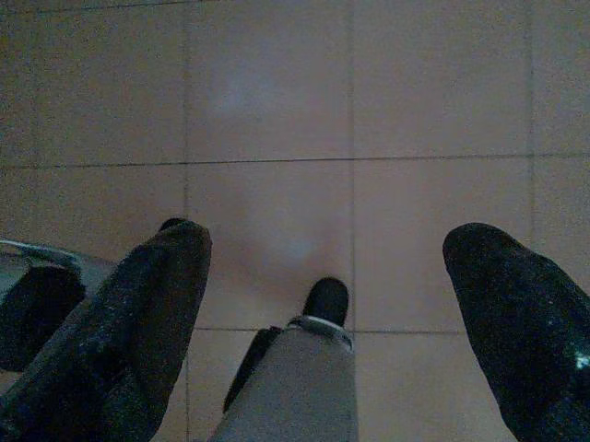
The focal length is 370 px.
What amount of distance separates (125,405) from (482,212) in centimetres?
66.4

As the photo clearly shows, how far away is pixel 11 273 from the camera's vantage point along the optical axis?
12.25 inches

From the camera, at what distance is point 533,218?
62.0cm

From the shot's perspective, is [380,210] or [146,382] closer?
[146,382]

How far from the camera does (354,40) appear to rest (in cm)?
64.5

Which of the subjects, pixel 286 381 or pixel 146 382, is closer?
pixel 146 382

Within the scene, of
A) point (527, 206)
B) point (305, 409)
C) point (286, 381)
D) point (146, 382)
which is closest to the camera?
point (146, 382)

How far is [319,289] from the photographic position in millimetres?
621

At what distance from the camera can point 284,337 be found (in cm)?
25.9

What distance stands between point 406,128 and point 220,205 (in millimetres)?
352

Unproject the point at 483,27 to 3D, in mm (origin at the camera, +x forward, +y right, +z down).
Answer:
(632, 326, -325)

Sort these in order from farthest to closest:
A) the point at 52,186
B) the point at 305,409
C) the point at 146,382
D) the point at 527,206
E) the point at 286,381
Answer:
the point at 52,186
the point at 527,206
the point at 286,381
the point at 305,409
the point at 146,382

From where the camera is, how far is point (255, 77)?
0.656 meters

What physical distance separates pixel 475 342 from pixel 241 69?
65.5cm

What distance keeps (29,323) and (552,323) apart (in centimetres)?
34.9

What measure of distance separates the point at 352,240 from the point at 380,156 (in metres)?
0.155

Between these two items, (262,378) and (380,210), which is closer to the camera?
(262,378)

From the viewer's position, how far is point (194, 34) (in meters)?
0.664

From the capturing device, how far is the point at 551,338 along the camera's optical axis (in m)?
0.061

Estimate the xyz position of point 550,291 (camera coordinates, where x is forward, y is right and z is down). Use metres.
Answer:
(0.065, 0.046, 0.014)

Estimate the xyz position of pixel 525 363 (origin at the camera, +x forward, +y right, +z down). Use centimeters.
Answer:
(6.6, 4.2, 2.7)

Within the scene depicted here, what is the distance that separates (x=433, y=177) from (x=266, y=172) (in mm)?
290

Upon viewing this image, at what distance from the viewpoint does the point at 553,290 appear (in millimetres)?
66
